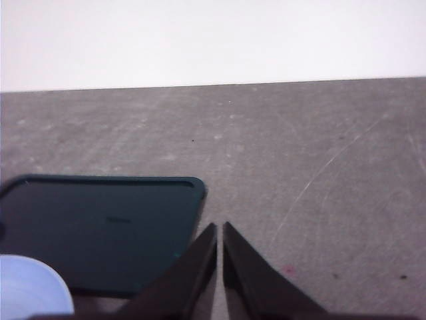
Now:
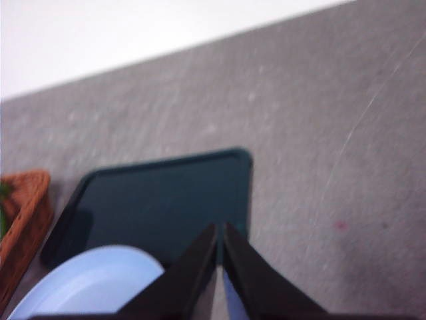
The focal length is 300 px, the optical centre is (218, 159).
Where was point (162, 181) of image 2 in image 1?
[100, 197]
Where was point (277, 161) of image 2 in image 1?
[231, 197]
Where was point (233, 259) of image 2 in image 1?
on the gripper
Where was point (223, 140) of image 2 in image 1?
[180, 169]
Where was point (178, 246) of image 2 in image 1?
[97, 268]
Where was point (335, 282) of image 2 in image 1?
out of view
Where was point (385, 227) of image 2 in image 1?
[335, 278]
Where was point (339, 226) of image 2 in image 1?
[287, 271]
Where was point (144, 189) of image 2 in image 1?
[76, 201]
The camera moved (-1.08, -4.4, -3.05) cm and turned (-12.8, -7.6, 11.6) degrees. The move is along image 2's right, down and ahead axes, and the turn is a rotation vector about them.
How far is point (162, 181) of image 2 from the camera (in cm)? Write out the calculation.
Match in image 1: (100, 197)
Lens distortion: small
Without the rotation = (100, 197) rotated by (12.8, 7.6, -11.6) degrees = (148, 148)
Disparity in y = 148 - 181 = -33 px
Pixels from centre = 148 - 159 = -11 px
Depth = (focal length * move down - pixels from centre * move ahead) / disparity = (300 * (-4.4) - (-11) * (-3.05)) / (-33) = (-1320 - 33.55) / (-33) = -1353.55 / (-33) = 41.0 cm
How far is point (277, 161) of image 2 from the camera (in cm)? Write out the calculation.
Match in image 1: (231, 197)
Lens distortion: small
Without the rotation = (231, 197) rotated by (12.8, 7.6, -11.6) degrees = (272, 123)
Disparity in y = 123 - 161 = -38 px
Pixels from centre = 123 - 159 = -36 px
Depth = (focal length * move down - pixels from centre * move ahead) / disparity = (300 * (-4.4) - (-36) * (-3.05)) / (-38) = (-1320 - 109.8) / (-38) = -1429.8 / (-38) = 37.6 cm
